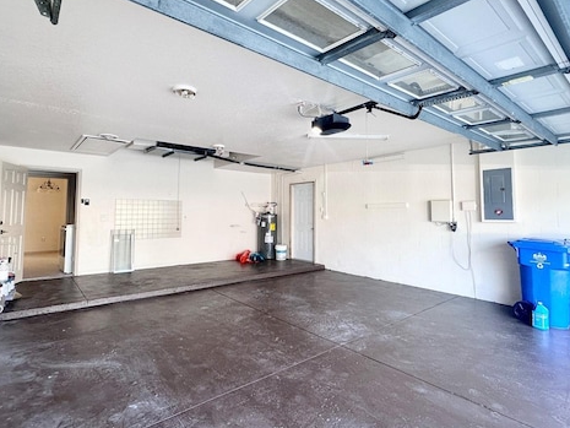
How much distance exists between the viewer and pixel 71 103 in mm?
3440

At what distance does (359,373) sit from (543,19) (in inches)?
110

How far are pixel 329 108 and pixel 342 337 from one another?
2501 mm

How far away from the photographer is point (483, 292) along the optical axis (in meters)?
4.86

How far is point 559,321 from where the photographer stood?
146 inches

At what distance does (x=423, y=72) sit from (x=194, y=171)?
20.3ft

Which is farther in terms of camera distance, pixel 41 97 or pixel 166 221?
pixel 166 221

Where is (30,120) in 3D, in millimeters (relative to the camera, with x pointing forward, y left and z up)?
(4093, 3269, 1215)

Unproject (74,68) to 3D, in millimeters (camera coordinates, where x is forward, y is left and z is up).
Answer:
(2563, 1723, 1205)

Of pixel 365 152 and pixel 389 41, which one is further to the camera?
pixel 365 152

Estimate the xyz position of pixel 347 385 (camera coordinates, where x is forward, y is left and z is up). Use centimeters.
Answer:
(255, -50, -133)

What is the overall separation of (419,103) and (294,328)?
282 centimetres

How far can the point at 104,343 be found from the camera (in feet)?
11.0

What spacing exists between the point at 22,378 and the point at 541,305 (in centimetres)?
527

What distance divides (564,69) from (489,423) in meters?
2.53

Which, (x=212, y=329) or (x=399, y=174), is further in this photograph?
(x=399, y=174)

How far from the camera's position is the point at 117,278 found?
597 centimetres

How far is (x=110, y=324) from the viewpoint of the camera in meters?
3.90

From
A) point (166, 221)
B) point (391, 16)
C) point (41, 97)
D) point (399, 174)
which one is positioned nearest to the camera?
point (391, 16)

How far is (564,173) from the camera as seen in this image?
410 cm

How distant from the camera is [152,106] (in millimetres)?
3497

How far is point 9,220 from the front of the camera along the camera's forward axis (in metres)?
5.27

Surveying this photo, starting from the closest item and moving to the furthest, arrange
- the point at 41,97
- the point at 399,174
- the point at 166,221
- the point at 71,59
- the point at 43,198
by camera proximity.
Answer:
1. the point at 71,59
2. the point at 41,97
3. the point at 399,174
4. the point at 166,221
5. the point at 43,198
